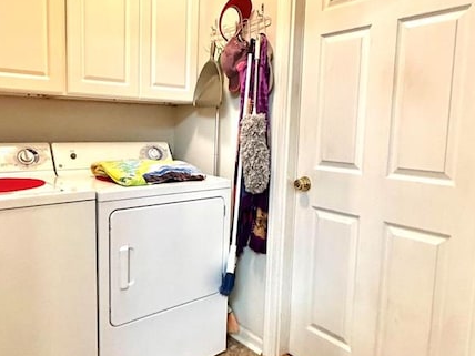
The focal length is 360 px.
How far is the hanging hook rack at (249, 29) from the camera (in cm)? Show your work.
Edges: (210, 36), (271, 18)
Real size: about 33.1 cm
Size in the image = sqrt((271 - 210)^2 + (36 - 18)^2) = 64 px
Distance = focal length * real size / size in the image = 360 * 33.1 / 64 = 186.2 cm
